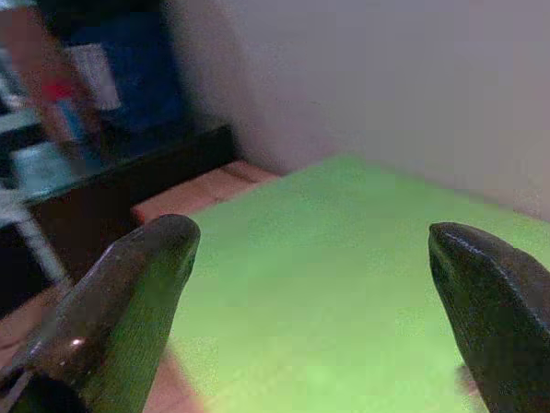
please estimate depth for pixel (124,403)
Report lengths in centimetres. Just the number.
6.9

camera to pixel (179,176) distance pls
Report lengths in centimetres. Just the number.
92.9

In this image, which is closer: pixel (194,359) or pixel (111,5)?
pixel (194,359)

